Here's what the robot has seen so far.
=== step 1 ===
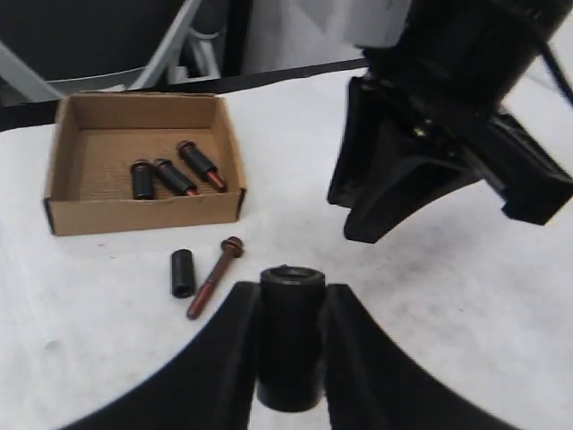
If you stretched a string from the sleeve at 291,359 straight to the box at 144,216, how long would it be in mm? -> 277 millimeters
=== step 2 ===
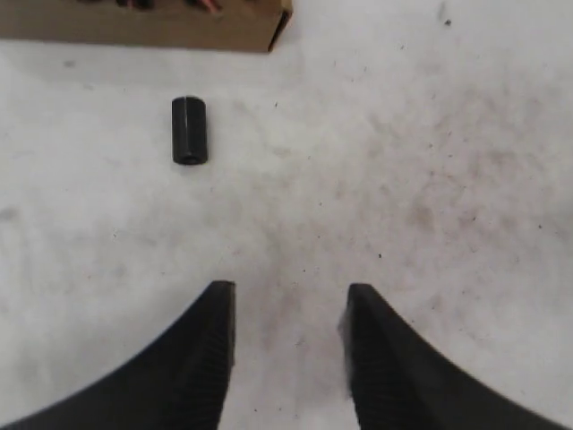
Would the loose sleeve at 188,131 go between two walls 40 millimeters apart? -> Yes
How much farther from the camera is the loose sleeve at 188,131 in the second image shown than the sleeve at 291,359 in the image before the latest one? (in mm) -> 114 millimeters
